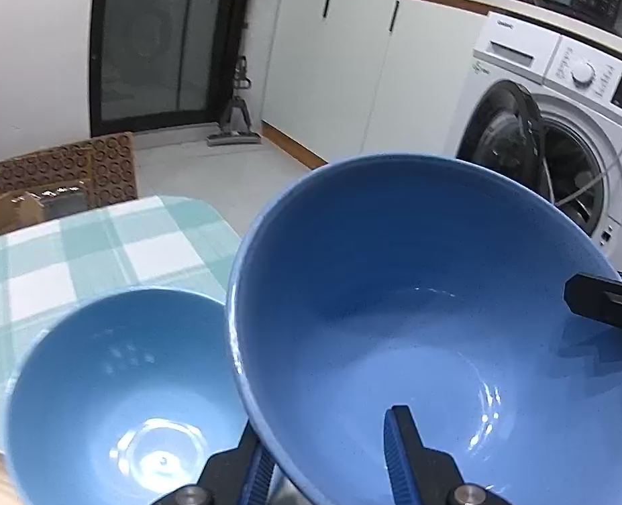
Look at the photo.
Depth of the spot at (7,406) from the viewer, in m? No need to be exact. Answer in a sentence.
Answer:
Looking through the camera, the spot at (7,406) is about 0.17 metres away.
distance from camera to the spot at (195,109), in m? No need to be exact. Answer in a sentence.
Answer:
In this image, the depth of the spot at (195,109) is roughly 1.92 metres.
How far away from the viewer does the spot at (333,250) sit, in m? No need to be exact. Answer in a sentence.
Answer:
From where the picture was taken, the spot at (333,250) is about 0.18 metres away.
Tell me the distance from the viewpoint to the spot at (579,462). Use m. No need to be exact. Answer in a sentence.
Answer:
The spot at (579,462) has a depth from the camera of 0.12 metres.
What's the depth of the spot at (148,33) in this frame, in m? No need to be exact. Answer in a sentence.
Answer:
The spot at (148,33) lies at roughly 1.56 metres from the camera.
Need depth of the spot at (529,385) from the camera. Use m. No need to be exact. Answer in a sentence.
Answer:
The depth of the spot at (529,385) is 0.17 metres.
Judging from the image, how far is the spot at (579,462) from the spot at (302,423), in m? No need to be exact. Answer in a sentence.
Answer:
The real-world distance between the spot at (579,462) and the spot at (302,423) is approximately 0.11 metres.
